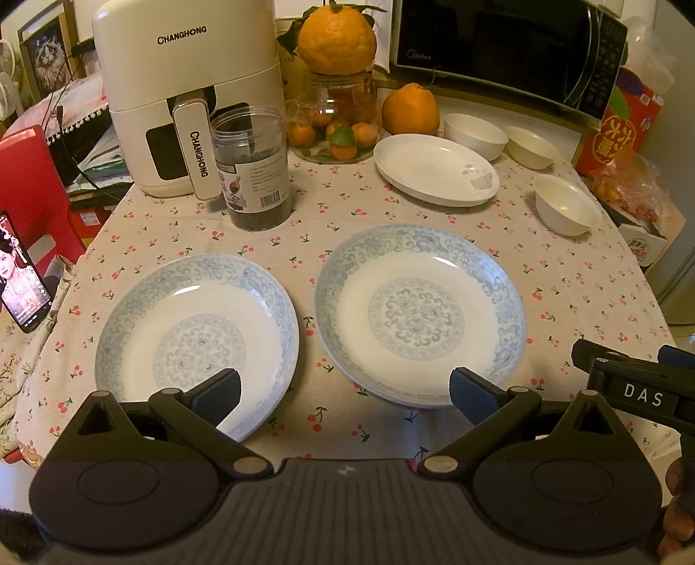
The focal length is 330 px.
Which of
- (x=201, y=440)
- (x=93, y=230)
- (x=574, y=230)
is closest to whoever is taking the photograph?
(x=201, y=440)

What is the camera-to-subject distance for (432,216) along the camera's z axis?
369 millimetres

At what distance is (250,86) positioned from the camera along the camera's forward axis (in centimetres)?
31.2

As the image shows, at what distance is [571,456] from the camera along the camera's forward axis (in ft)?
0.17

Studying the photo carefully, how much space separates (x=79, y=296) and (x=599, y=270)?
0.65 meters

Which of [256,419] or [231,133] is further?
[231,133]

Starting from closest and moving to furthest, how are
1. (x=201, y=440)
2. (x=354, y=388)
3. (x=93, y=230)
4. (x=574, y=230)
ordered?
1. (x=201, y=440)
2. (x=354, y=388)
3. (x=574, y=230)
4. (x=93, y=230)

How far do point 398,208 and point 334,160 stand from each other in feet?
0.42

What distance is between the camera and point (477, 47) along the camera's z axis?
38.7 centimetres

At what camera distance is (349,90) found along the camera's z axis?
37.0cm

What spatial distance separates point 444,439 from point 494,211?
305 mm

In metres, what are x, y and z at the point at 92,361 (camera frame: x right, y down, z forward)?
(-0.239, 0.064, 0.233)

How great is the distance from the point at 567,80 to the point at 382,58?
0.35m

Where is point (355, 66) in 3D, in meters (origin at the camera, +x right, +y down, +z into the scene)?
(0.014, -0.278, 0.324)

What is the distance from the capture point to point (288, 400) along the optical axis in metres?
0.23

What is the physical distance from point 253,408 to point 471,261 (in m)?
0.23

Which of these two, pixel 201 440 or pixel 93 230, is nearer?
pixel 201 440

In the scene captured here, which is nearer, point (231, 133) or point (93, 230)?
point (231, 133)

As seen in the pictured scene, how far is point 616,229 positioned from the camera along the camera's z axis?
0.39 m

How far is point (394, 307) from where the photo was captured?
10.82 inches

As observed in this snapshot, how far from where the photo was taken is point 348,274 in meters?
0.29

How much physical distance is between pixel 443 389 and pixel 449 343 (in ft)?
0.14

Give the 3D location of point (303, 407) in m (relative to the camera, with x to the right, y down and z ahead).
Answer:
(-0.029, 0.082, 0.224)
